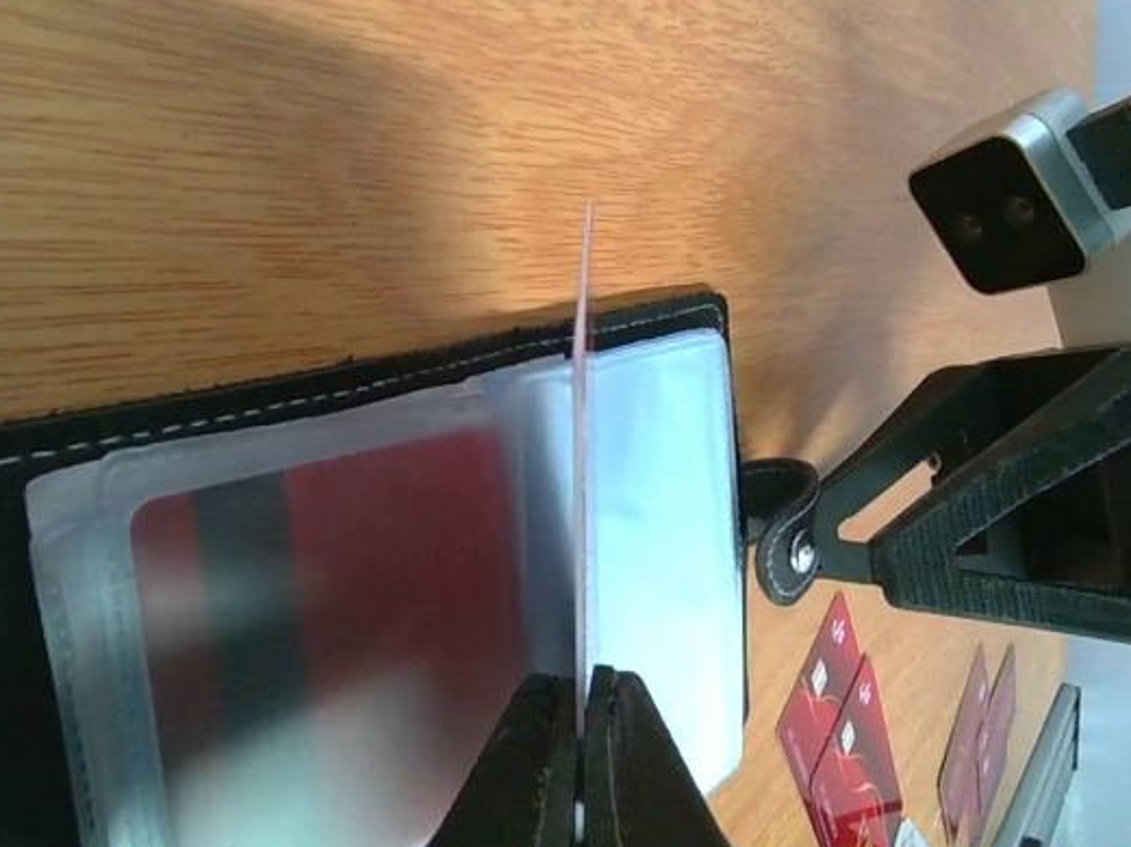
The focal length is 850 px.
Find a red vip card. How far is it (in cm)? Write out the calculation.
Location: (960, 761)
Edge pixels: (955, 842), (969, 673)
Apparent span = √((969 - 955)² + (842 - 673)²) = 170 px
True span ≈ 8.2 cm
Distance from the camera = focal length × true span / apparent span = 850 × 8.2 / 170 = 41.0 cm
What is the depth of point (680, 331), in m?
0.169
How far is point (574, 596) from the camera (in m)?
0.140
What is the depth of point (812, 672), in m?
0.248
